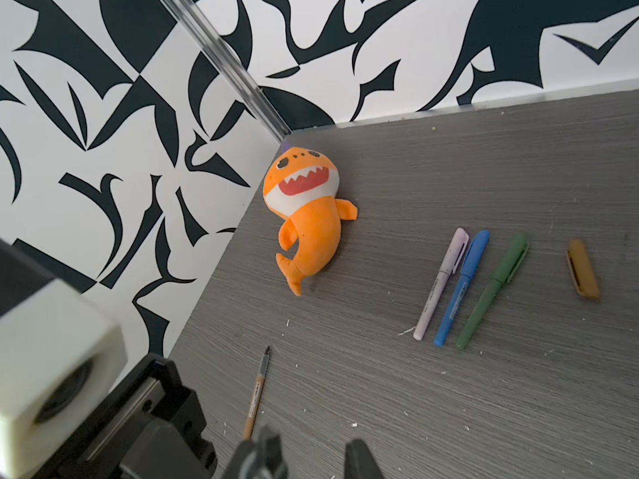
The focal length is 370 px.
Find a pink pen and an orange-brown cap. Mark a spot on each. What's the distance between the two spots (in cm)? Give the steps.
Pink pen: pixel (442, 283), depth ≈ 43.4 cm
Orange-brown cap: pixel (582, 268), depth ≈ 35.5 cm
Offset across the image ≈ 10.8 cm
Depth offset = 43.4 − 35.5 = 7.9 cm
Distance = √(offset across the image² + depth offset²) = √(10.8² + 7.9²) = 13.4 cm
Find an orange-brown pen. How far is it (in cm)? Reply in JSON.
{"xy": [257, 392], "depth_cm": 51.3}
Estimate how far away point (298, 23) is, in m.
0.62
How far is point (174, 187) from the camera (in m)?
0.73
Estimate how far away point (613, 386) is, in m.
0.31
